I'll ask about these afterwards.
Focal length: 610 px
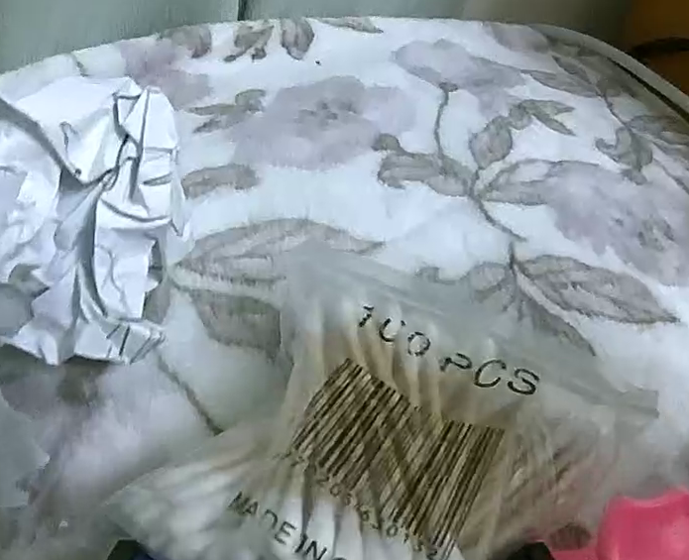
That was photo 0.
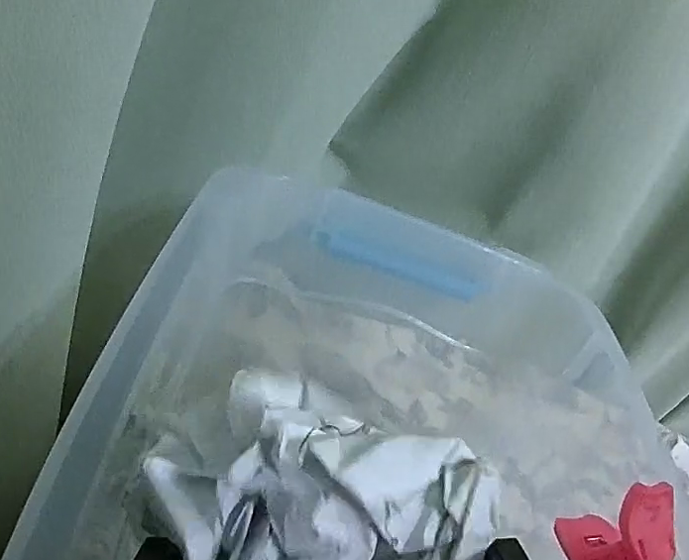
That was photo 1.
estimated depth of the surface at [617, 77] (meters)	0.378
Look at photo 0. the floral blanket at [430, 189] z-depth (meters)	0.198
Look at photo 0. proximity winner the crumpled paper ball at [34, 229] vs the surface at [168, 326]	crumpled paper ball at [34, 229]
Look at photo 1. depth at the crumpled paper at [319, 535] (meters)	0.097
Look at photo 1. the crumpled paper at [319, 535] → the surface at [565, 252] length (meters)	0.418
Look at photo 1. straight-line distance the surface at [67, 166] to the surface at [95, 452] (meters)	0.145
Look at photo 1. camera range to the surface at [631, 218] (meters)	0.464
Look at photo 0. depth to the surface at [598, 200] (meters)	0.207
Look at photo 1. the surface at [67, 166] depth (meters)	0.237
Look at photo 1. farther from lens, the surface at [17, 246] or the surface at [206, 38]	surface at [206, 38]
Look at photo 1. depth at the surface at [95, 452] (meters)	0.140
